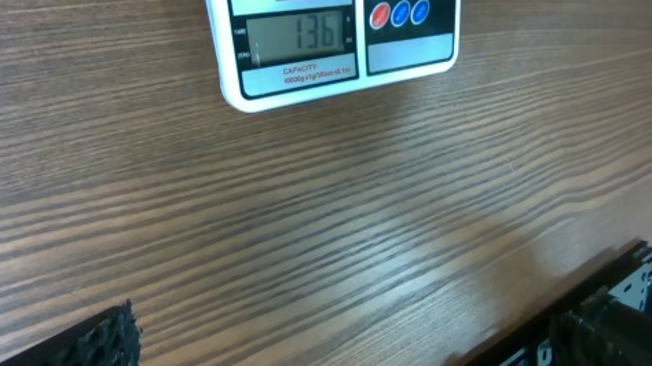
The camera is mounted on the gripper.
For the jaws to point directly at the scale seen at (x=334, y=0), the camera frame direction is up.
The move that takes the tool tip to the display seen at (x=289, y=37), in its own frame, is three centimetres left, four centimetres up and fifteen centimetres forward.
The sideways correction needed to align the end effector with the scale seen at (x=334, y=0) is one centimetre left.
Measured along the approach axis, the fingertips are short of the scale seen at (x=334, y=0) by sixteen centimetres.
